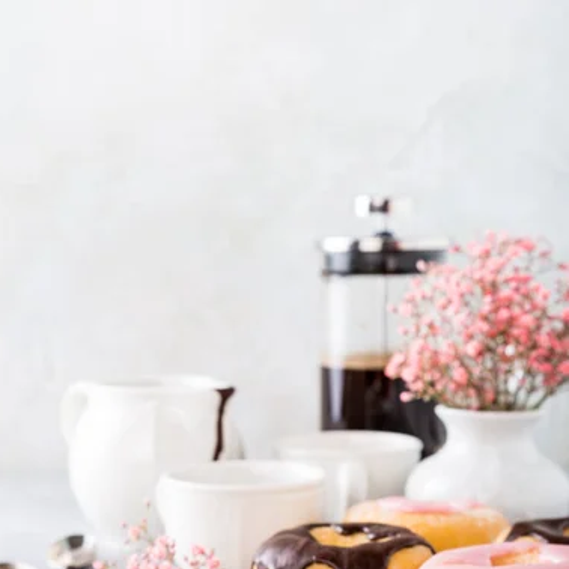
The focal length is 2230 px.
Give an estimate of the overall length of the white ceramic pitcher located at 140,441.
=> about 0.12m
